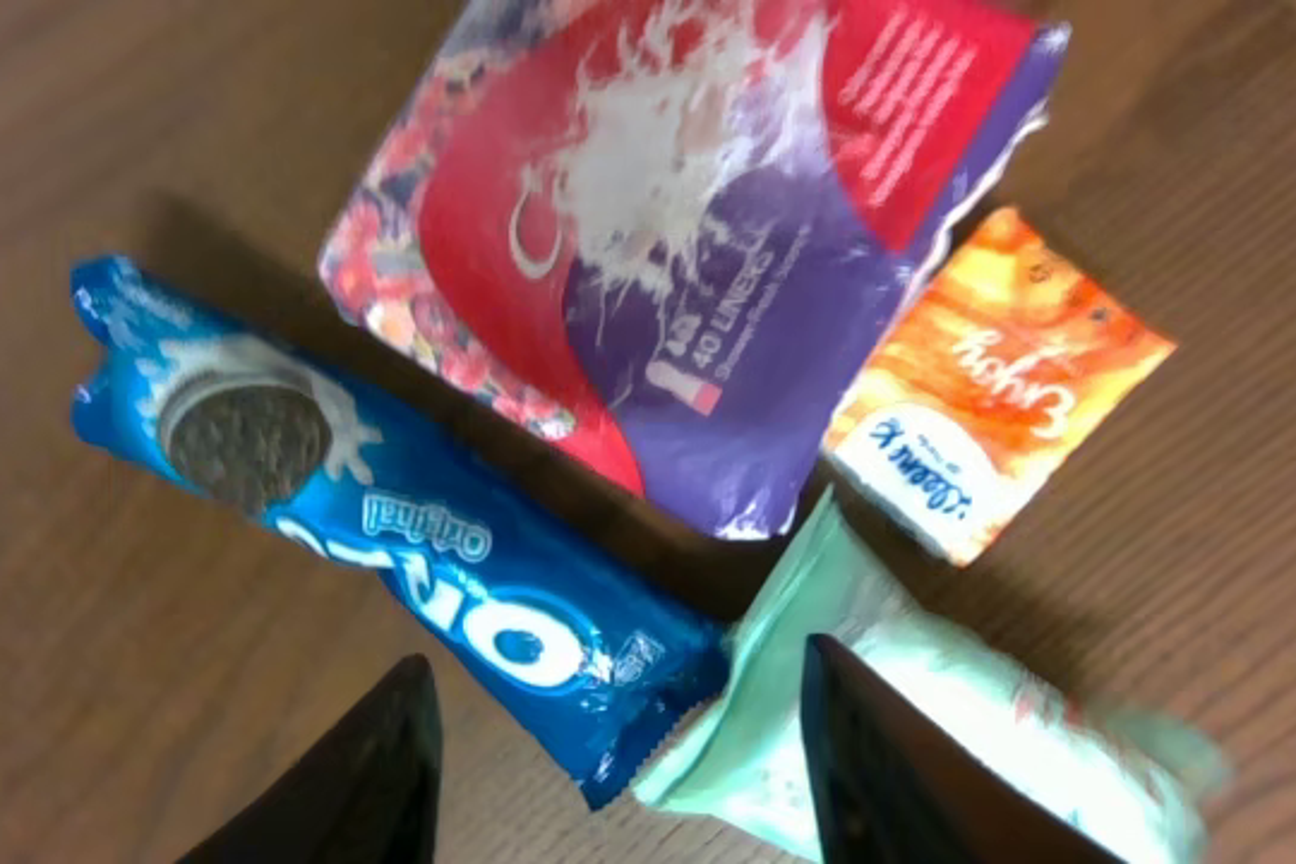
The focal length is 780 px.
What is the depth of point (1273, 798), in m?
0.20
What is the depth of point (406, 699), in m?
0.08
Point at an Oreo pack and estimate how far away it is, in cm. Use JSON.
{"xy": [392, 541], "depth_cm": 18.6}
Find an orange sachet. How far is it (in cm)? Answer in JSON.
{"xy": [992, 385], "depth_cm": 18.6}
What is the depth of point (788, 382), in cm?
16.4
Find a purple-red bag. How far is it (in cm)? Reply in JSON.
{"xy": [680, 238], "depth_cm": 16.6}
